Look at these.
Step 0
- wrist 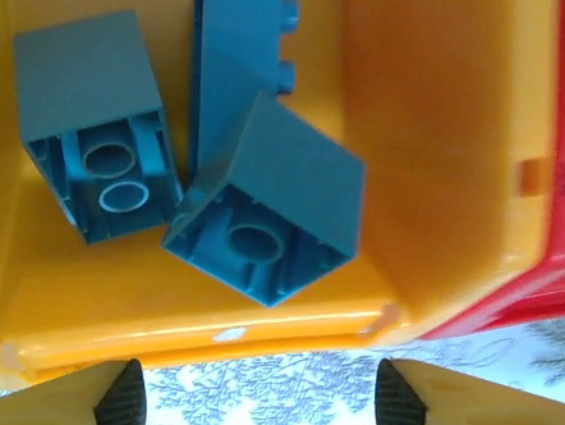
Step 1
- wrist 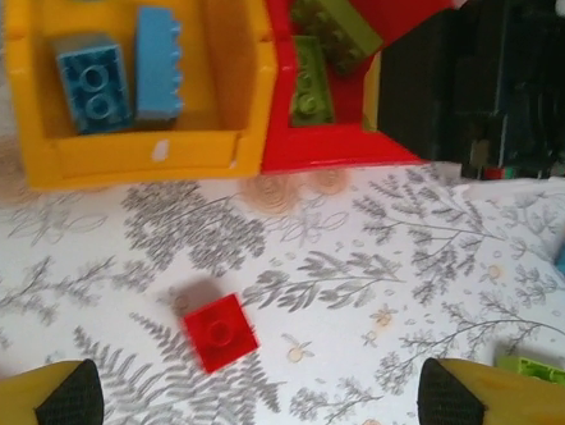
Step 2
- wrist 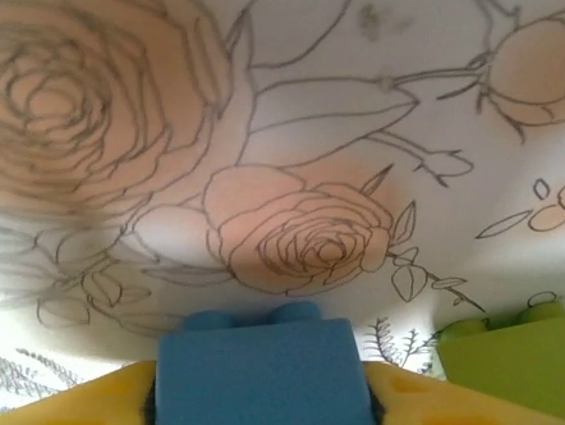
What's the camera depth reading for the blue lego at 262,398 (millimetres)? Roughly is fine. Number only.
70
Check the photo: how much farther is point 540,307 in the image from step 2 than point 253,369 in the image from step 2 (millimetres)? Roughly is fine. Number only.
28
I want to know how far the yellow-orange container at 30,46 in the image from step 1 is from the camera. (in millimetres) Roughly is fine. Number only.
205
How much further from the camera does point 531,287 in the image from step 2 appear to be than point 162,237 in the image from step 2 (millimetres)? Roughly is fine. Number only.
27
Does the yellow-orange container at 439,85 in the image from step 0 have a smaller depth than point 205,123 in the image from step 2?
No.
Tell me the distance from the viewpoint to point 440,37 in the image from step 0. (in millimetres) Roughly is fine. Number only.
104
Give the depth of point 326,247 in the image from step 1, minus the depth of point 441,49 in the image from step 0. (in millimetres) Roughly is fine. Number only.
214
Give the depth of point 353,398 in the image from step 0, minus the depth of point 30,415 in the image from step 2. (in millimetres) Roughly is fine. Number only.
120
